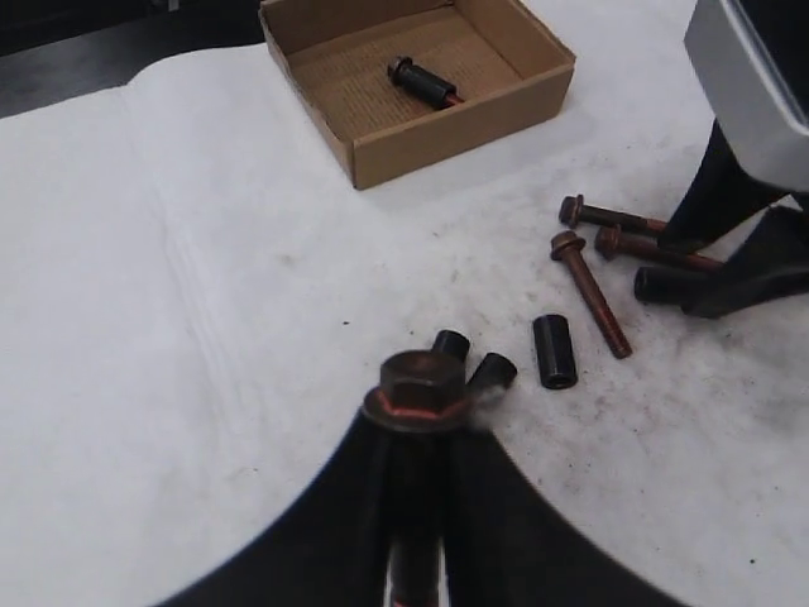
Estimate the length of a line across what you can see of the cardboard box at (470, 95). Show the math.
Actual size ≈ 16.9 cm
Endpoints: (298, 95), (565, 95)
Apparent size = 565 - 298 = 267 px
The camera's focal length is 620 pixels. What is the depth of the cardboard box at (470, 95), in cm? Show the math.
Distance = focal length · actual size / apparent size = 620 · 16.9 / 267 = 39.2 cm
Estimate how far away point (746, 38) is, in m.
0.17
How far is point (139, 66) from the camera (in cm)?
45.2
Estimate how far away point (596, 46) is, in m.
0.46
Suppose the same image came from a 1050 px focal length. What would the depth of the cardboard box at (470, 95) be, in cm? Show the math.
Distance = focal length · actual size / apparent size = 1050 · 16.9 / 267 = 66.5 cm
